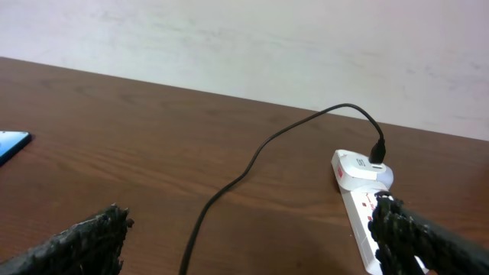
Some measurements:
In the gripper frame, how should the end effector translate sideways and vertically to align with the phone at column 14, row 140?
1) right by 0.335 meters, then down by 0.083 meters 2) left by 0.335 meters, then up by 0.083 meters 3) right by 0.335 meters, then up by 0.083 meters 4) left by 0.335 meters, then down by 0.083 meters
4
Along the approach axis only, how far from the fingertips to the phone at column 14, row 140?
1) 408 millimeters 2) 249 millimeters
2
